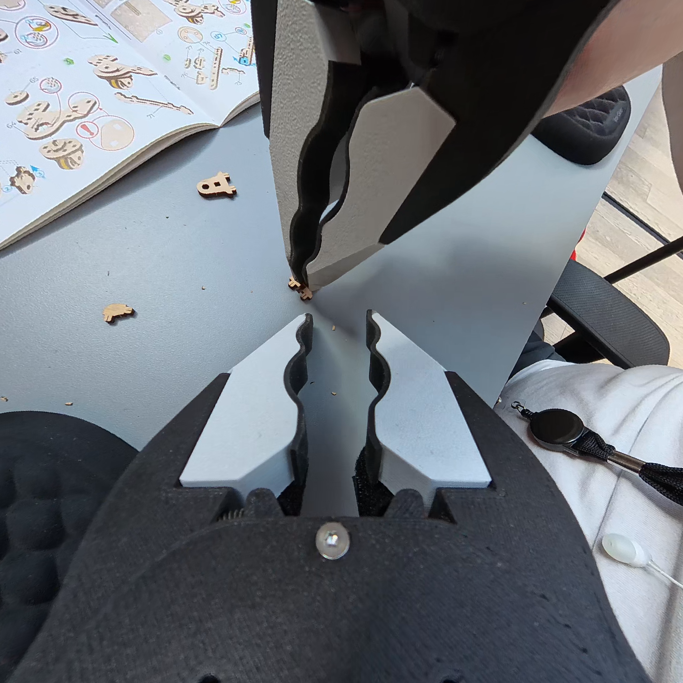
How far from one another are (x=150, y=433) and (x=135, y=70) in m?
0.210

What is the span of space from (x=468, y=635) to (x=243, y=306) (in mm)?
148

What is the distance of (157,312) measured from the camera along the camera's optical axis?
0.145m

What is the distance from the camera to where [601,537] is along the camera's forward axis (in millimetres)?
161

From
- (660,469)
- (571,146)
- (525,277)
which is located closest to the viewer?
(660,469)

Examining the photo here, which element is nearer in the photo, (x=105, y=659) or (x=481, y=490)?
(x=105, y=659)

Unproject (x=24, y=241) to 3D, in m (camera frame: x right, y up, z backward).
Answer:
(-0.154, 0.049, -0.140)

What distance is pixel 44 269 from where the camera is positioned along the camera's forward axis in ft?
0.454

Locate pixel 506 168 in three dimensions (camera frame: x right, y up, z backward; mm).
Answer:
(135, 142, -235)

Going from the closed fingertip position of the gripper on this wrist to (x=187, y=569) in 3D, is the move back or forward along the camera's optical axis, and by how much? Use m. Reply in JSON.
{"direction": "back", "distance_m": 0.106}

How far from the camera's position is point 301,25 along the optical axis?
79mm

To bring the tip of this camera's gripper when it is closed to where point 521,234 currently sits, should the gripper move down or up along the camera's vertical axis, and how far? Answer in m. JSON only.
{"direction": "up", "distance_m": 0.067}

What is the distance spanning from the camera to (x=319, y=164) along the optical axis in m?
0.108

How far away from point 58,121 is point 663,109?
312.8cm

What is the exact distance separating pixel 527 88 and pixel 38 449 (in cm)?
18.0

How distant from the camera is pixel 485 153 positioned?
0.068 metres

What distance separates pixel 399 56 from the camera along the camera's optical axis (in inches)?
3.23

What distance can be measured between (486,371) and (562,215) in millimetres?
162

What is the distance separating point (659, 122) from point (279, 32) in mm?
2937

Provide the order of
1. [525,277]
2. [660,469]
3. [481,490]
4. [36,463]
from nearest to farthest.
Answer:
[481,490], [36,463], [660,469], [525,277]

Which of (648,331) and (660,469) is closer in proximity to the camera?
(660,469)

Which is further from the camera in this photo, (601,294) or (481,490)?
(601,294)

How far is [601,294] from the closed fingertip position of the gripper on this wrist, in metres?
0.419

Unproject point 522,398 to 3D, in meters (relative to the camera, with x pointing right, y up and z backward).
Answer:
(0.159, -0.051, -0.253)

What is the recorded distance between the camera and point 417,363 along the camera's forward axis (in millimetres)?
98

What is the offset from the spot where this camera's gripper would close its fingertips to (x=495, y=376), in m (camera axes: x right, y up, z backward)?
(0.097, -0.036, -0.026)

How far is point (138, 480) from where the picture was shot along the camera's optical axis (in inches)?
2.51
